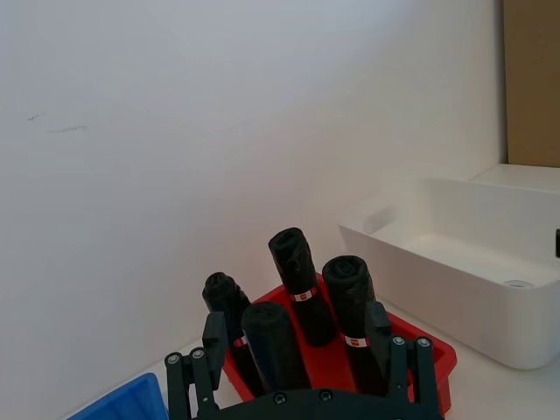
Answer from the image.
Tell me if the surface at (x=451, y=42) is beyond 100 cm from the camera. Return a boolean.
False

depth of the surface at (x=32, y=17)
38.1 cm.

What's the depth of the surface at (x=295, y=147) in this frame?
56.4 cm.

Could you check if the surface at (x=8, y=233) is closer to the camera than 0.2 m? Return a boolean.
False

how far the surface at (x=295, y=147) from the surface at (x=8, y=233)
40.1 cm.

